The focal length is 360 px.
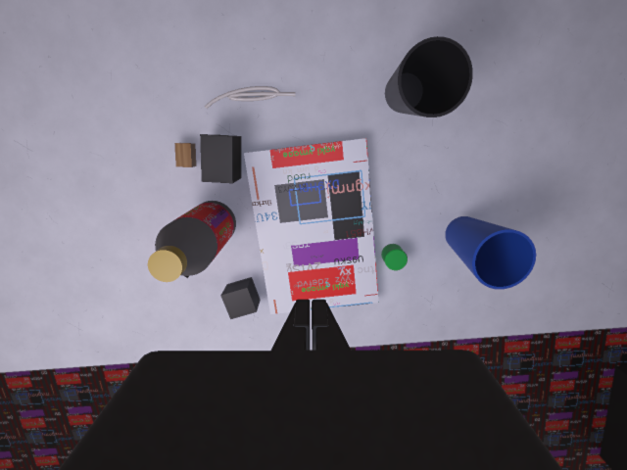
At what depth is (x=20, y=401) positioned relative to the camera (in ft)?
4.347

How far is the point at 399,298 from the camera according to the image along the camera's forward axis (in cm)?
49.9

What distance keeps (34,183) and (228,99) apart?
0.271 meters

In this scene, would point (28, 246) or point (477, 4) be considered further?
point (28, 246)

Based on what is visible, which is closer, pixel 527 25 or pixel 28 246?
pixel 527 25

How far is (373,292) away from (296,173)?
187 millimetres

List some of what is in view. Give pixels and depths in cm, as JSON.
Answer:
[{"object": "cup", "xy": [430, 78], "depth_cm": 39.4}, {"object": "cylinder", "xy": [394, 257], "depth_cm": 45.4}, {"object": "block", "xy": [220, 158], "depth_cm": 39.5}, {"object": "bottle", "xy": [191, 241], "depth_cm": 33.8}, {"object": "book", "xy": [314, 223], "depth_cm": 45.1}]

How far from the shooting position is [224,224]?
414mm

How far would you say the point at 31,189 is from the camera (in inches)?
17.91

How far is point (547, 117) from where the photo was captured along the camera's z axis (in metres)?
0.435

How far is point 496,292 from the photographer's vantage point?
498 millimetres

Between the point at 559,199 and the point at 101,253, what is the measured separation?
1.996 ft

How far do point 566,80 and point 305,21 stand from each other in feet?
1.041

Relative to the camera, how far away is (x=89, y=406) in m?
1.333

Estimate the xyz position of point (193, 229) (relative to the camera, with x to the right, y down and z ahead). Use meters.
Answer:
(-0.117, -0.005, 0.347)

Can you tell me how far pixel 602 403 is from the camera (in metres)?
1.345

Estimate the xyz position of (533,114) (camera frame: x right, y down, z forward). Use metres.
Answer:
(0.268, -0.147, 0.434)
